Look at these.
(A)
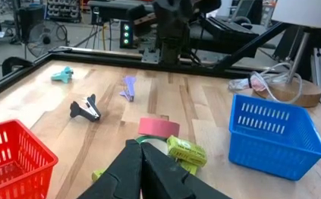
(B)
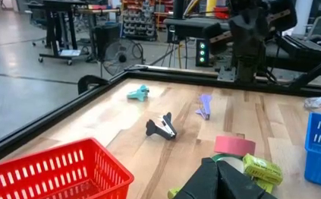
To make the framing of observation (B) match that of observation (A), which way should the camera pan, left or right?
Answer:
right
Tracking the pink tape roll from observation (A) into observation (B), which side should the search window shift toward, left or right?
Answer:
right
